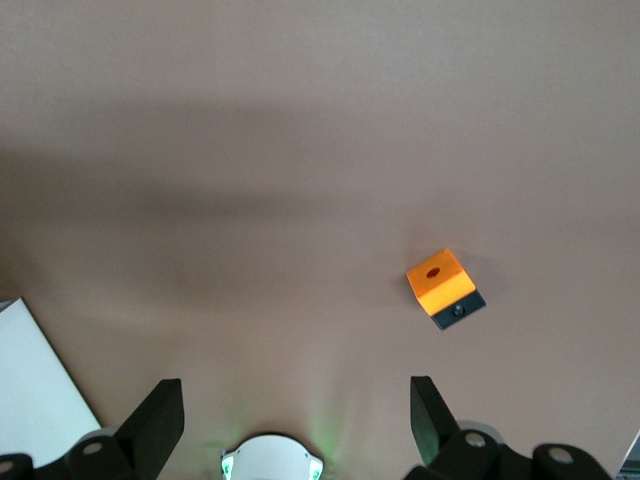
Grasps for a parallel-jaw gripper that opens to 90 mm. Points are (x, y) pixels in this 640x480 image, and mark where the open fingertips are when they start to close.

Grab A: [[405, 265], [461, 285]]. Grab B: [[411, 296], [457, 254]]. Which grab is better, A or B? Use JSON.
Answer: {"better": "B", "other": "finger_hits_object"}

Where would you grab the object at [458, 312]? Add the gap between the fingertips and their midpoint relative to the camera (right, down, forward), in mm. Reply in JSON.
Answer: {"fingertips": [[418, 307], [474, 273]], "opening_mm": 90, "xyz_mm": [172, 69, 538]}

